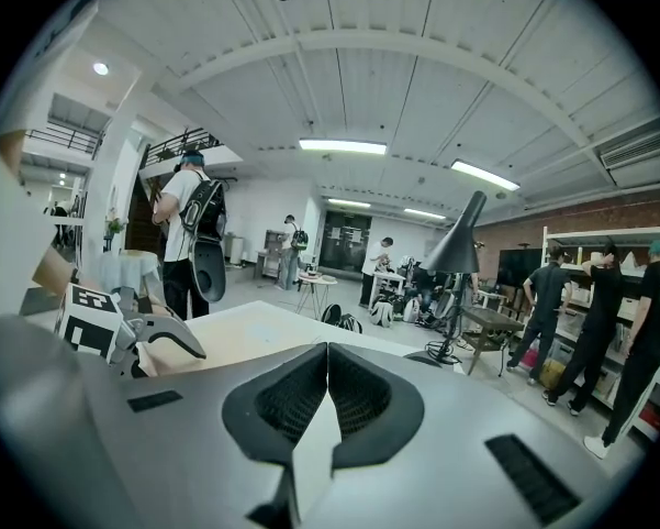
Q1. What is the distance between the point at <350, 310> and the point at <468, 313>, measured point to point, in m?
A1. roughly 2.096 metres

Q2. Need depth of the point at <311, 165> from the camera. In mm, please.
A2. roughly 3570 millimetres

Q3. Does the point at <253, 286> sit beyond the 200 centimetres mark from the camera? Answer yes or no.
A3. yes

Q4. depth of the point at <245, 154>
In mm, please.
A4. roughly 2948 millimetres

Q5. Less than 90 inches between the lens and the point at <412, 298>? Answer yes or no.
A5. no

